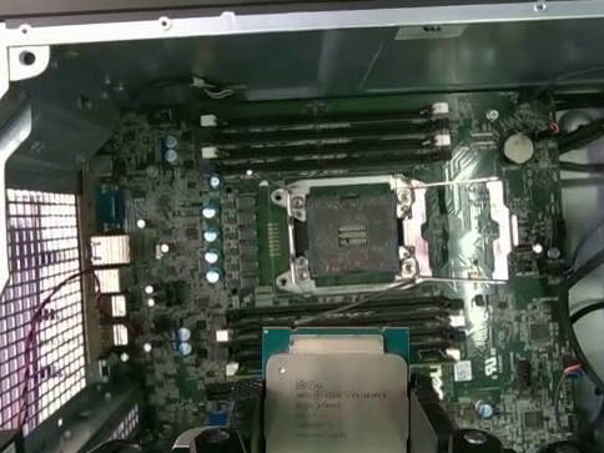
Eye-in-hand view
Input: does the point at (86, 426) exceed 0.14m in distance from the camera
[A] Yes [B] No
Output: [A] Yes
